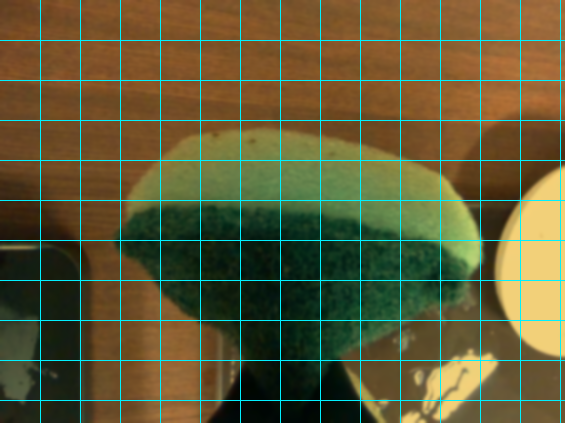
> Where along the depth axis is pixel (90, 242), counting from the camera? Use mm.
In camera coordinates, pixel (90, 242) has a depth of 286 millimeters.
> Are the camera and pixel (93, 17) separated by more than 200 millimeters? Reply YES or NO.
YES
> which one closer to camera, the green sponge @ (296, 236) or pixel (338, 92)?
Between the green sponge @ (296, 236) and pixel (338, 92), the one that comes first in depth is the green sponge @ (296, 236).
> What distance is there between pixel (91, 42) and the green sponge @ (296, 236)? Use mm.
The estimated distance from the green sponge @ (296, 236) to pixel (91, 42) is 284 millimeters.
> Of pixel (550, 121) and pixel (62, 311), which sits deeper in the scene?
Of the pair pixel (550, 121) and pixel (62, 311), the one farther out is pixel (550, 121).
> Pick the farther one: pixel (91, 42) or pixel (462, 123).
Of the pair pixel (91, 42) and pixel (462, 123), the one farther out is pixel (462, 123).
